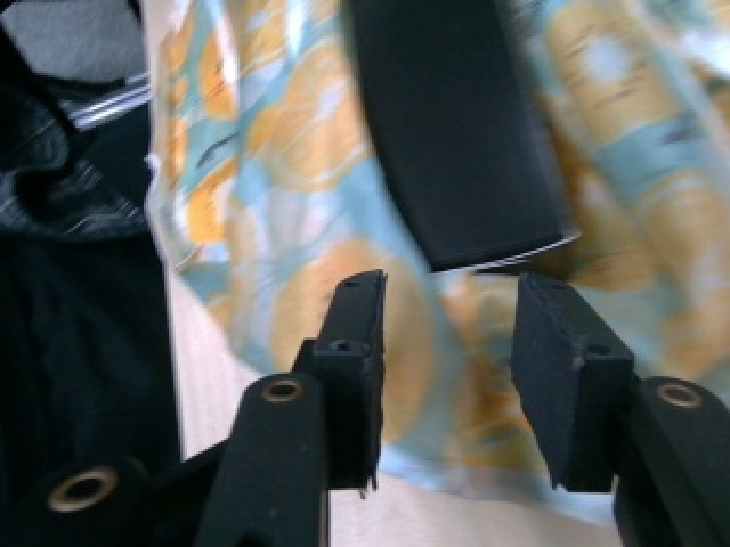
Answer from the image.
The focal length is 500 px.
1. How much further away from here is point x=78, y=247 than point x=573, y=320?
about 20.0 centimeters
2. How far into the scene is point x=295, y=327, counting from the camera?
about 16.8 centimeters
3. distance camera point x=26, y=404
about 24.1 centimeters
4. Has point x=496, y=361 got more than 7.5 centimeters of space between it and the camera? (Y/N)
Y
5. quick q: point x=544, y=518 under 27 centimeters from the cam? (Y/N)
Y
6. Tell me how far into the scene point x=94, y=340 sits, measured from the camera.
about 26.2 centimeters
